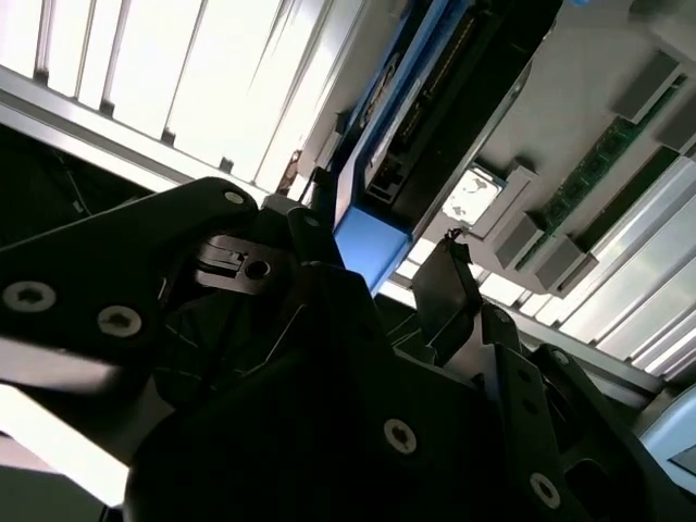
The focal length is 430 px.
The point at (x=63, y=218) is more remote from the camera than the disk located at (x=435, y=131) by 111 cm.
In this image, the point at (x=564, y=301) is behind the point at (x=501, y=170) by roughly 6 cm.
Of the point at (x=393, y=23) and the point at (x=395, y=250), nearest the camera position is the point at (x=395, y=250).
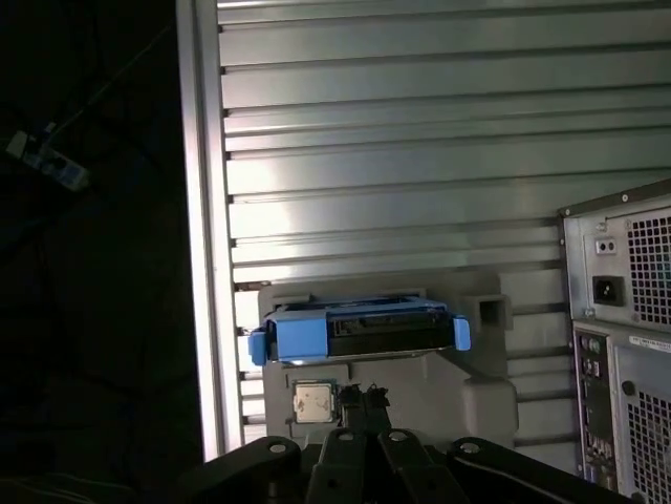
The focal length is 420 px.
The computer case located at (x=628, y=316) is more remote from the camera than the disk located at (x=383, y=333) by 10 cm.
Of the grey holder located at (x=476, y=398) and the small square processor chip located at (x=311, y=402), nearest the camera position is the grey holder.
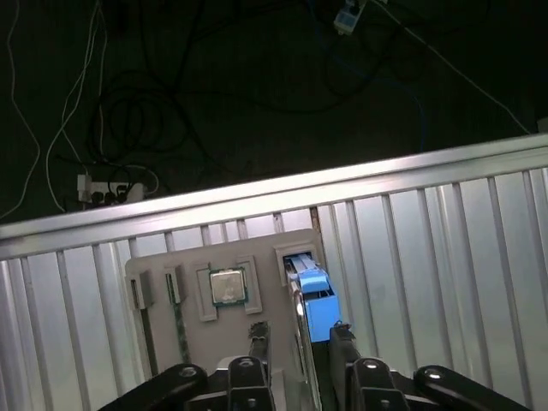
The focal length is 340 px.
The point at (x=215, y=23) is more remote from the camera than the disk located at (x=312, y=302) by 98 cm.
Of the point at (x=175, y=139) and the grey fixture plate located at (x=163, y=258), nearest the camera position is the grey fixture plate located at (x=163, y=258).
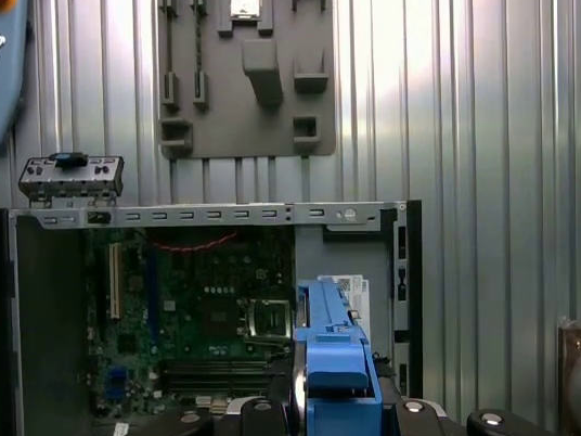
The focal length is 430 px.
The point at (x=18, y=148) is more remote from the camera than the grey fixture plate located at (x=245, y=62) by 16 cm.
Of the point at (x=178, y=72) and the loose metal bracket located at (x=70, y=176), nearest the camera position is the loose metal bracket located at (x=70, y=176).
